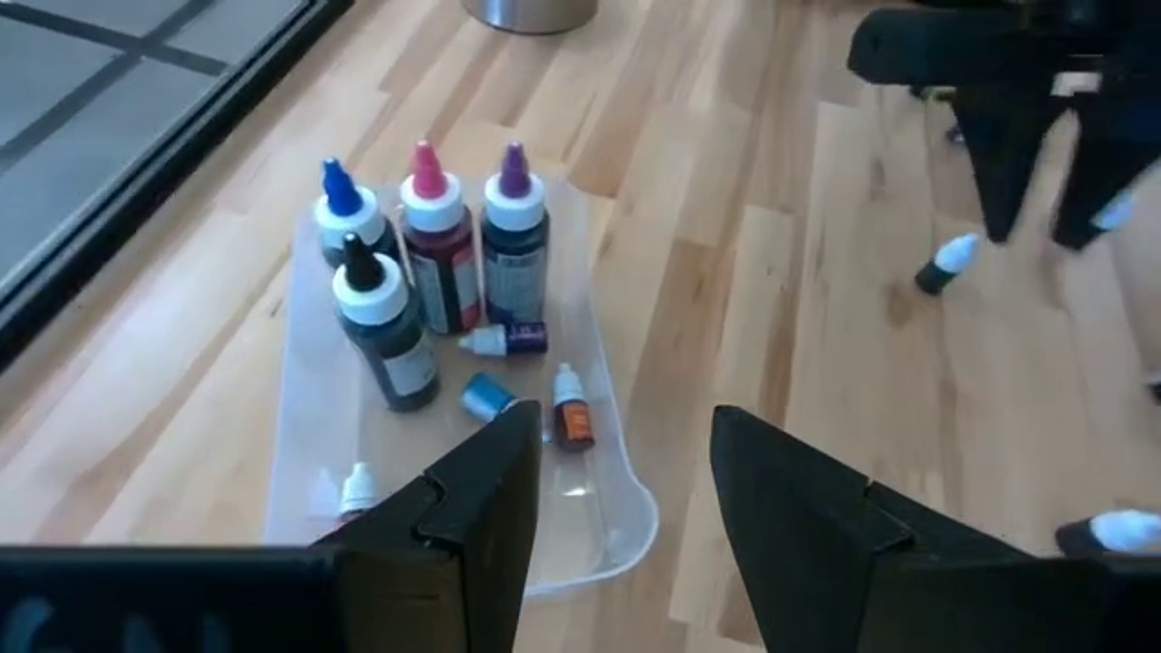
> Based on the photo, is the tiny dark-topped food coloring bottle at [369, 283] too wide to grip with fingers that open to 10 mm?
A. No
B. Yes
B
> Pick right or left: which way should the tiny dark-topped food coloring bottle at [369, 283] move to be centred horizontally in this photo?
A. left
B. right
B
